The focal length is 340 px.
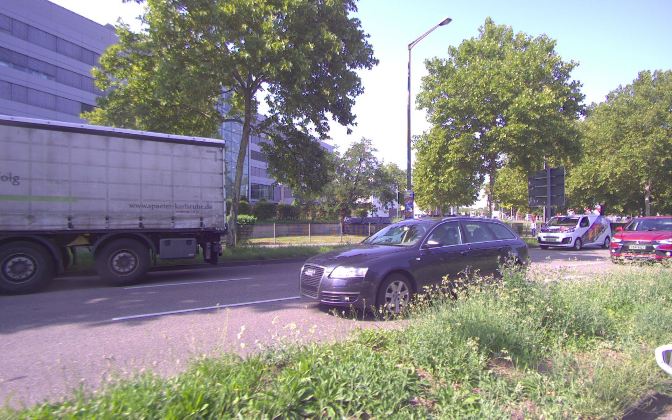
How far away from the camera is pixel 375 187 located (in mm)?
31903

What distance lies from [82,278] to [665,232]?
17259 millimetres

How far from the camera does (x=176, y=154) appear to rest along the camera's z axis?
27.8 feet

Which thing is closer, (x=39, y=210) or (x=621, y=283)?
(x=621, y=283)

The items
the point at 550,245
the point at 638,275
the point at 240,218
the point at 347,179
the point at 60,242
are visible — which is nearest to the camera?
the point at 638,275

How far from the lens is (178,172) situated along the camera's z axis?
8484mm

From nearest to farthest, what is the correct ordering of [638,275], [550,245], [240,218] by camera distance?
[638,275] → [550,245] → [240,218]

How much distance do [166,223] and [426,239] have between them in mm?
6112

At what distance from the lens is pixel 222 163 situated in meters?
9.11

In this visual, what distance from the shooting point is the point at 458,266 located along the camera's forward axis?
399 centimetres

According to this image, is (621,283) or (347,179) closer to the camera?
(621,283)

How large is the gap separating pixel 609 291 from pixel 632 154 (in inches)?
1372

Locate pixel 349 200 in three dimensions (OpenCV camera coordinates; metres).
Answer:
(1.10, -1.22, 34.95)

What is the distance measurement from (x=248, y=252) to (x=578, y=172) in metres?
34.8

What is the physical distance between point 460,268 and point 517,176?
44.1 meters

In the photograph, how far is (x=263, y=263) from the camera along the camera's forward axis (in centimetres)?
1180

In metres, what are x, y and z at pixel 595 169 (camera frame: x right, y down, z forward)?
(26.87, -4.33, 36.07)

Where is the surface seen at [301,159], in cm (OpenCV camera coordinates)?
(-165, -230, 1541)

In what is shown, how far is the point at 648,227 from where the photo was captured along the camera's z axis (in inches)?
463

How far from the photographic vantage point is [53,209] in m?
7.26

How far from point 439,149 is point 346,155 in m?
13.3

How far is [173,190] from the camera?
27.5 feet

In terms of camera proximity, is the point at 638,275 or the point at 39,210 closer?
the point at 638,275
